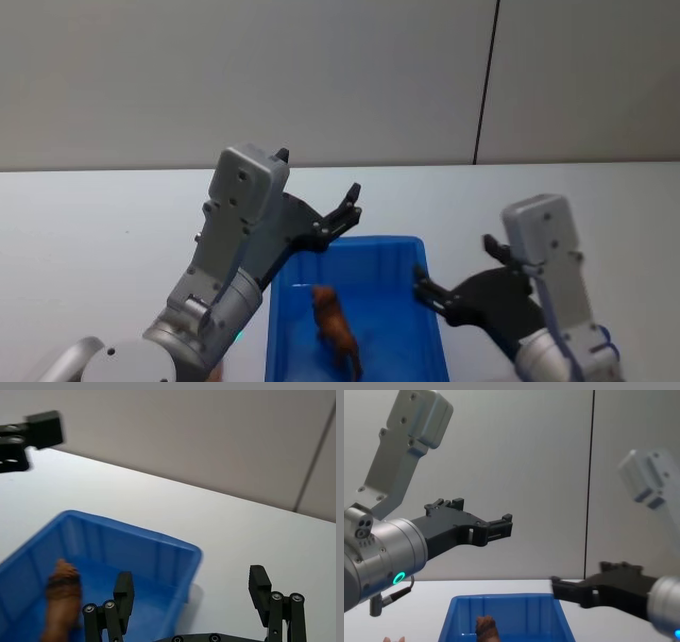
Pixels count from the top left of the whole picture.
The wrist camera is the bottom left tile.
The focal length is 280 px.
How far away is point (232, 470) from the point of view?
0.504 metres

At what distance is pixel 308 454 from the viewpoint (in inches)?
17.15

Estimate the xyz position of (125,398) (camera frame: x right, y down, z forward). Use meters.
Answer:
(-0.076, -0.216, 0.505)

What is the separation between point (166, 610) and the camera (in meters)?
0.325

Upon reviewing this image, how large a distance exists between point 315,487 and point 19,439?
0.457 m

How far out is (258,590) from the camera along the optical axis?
0.513 feet

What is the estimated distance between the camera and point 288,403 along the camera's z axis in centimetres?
40.6

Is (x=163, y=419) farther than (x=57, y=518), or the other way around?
(x=163, y=419)

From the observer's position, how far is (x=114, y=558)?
1.177ft

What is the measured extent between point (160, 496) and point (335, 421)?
1.002ft

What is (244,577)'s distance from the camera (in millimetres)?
371

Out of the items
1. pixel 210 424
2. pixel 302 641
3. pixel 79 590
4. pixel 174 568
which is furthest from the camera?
pixel 210 424

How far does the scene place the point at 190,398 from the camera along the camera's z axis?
46.1cm

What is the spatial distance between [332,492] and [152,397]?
352 millimetres

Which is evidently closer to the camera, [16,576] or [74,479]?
[16,576]

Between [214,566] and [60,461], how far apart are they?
0.399 metres

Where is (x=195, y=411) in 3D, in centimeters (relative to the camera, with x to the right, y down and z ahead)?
(4.7, -18.0, 47.0)

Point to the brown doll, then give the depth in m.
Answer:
(61, 609), 0.261 m

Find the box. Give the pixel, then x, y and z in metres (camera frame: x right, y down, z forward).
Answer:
(135, 531), at (-0.036, 0.018, 0.324)
